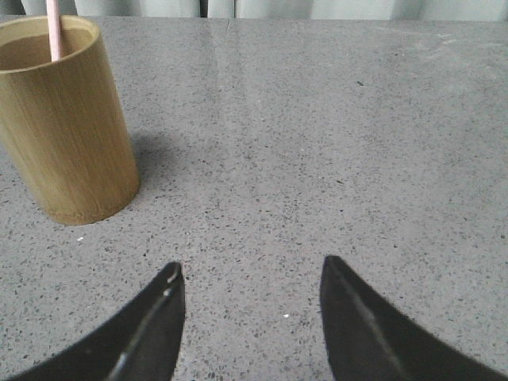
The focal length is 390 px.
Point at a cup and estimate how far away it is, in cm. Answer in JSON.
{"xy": [64, 136], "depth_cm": 24.6}
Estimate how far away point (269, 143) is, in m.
0.376
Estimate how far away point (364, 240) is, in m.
0.290
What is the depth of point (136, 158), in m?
0.358
